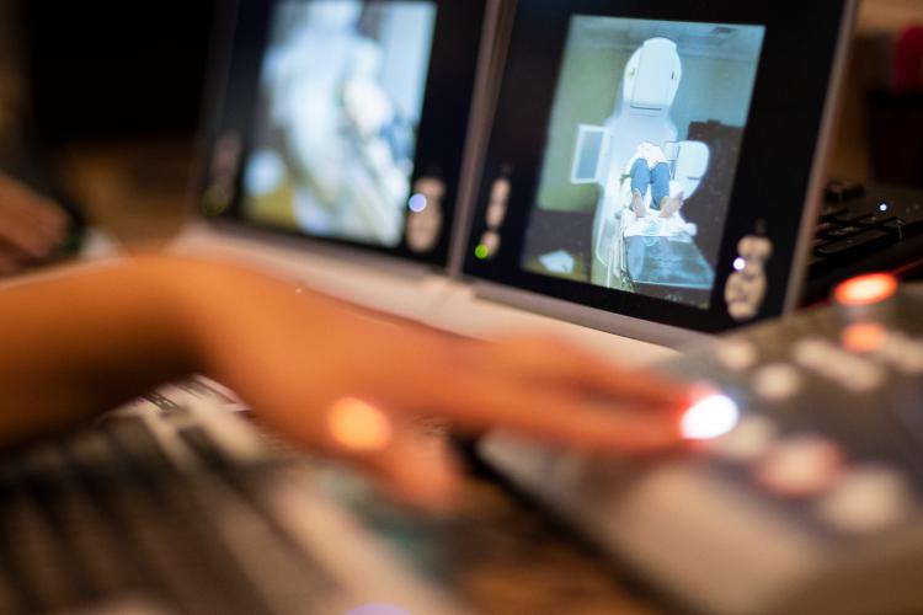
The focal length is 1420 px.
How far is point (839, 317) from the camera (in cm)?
44.8
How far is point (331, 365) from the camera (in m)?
0.41
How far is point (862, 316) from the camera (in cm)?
44.7
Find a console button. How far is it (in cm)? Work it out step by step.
Pixel: (867, 501)
Edge pixels: (816, 513), (910, 490)
Apparent size = sqrt((910 - 816)**2 + (513 - 490)**2) = 97 px
Physical size ~ 2.4 cm
Distance from the camera = focal length * physical size / apparent size = 1420 * 2.4 / 97 = 35.1 cm
